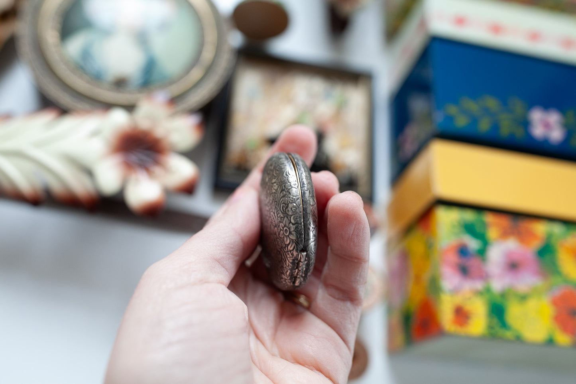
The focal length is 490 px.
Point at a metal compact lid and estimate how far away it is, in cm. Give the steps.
Pixel: (288, 221)
Opposite edges: (285, 154), (291, 289)
Size in pixels = sqrt((291 - 285)^2 + (289 - 154)^2) = 135 px
Physical size: about 4.8 cm
Depth = focal length * physical size / size in pixels = 490 * 4.8 / 135 = 17.4 cm
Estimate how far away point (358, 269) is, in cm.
19.1
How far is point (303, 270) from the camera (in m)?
0.17
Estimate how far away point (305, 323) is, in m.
0.20
